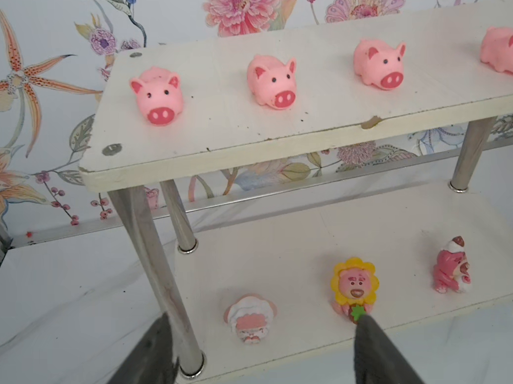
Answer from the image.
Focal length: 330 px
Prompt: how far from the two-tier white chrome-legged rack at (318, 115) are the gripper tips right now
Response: I'd put it at 6.2 inches.

